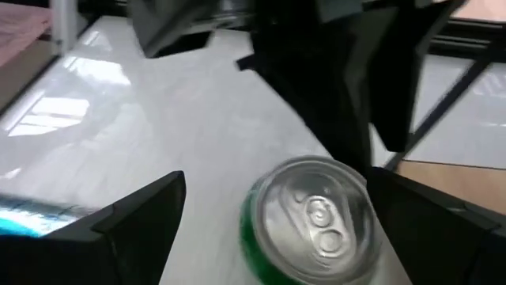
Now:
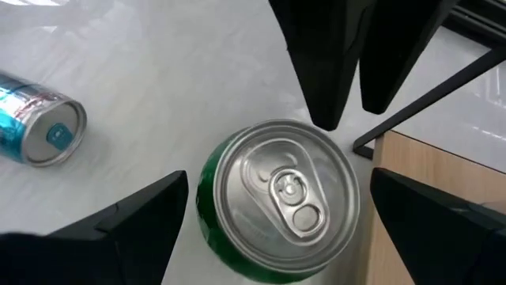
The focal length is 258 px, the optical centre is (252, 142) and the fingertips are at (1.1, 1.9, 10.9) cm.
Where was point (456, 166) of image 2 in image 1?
[482, 177]
